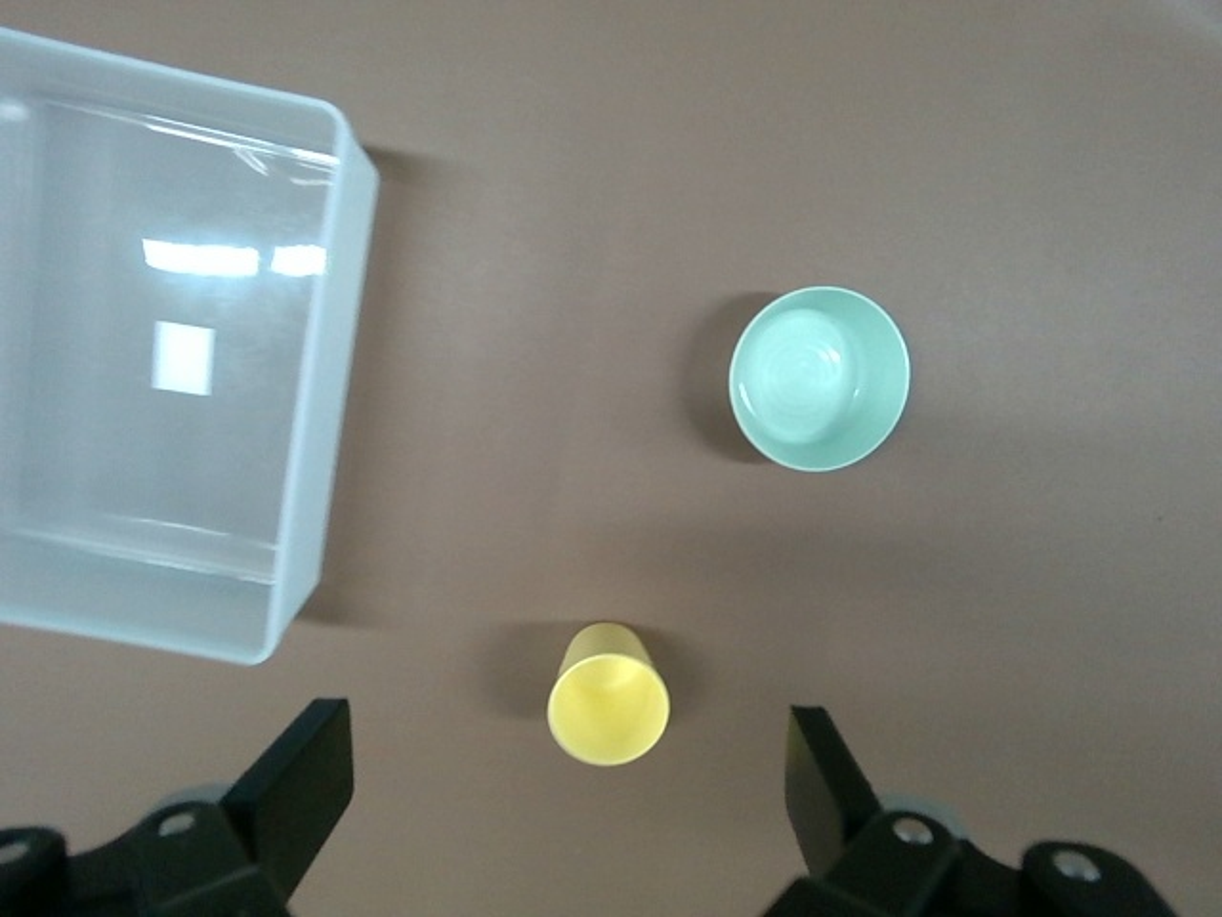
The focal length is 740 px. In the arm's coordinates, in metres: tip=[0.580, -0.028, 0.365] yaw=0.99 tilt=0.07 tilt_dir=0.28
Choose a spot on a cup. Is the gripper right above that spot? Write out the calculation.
Cup: pixel (608, 705)
Spot straight below the gripper: (576, 486)
Gap right in the image ~ 0.019 m
Gap up in the image ~ -0.158 m
Image right, in the arm's axes = (cos(yaw), sin(yaw)) = (cos(0.99), sin(0.99)) = (0.549, 0.836)
Image up, in the arm's axes = (-sin(yaw), cos(yaw)) = (-0.836, 0.549)
Move = gap right * image right + gap up * image up = 0.019 * (0.549, 0.836) + (-0.158) * (-0.836, 0.549) = (0.143, -0.071) m
New position = tip + move = (0.580, -0.028) + (0.143, -0.071) = (0.723, -0.099) m
Distance to move = sqrt(0.143**2 + (-0.071)**2) = 0.160 m
Lined up (within 0.02 m)? 0.160 >= 0.02, so no
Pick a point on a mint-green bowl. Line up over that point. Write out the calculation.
Mint-green bowl: pixel (821, 358)
Spot straight below the gripper: (576, 486)
Gap right in the image ~ 0.176 m
Gap up in the image ~ 0.088 m
Image right, in the arm's axes = (cos(yaw), sin(yaw)) = (cos(0.99), sin(0.99)) = (0.549, 0.836)
Image up, in the arm's axes = (-sin(yaw), cos(yaw)) = (-0.836, 0.549)
Move = gap right * image right + gap up * image up = 0.176 * (0.549, 0.836) + 0.088 * (-0.836, 0.549) = (0.023, 0.195) m
New position = tip + move = (0.580, -0.028) + (0.023, 0.195) = (0.603, 0.167) m
Distance to move = sqrt(0.023**2 + 0.195**2) = 0.196 m
Lined up already (within 0.02 m)? 0.196 >= 0.02, so no
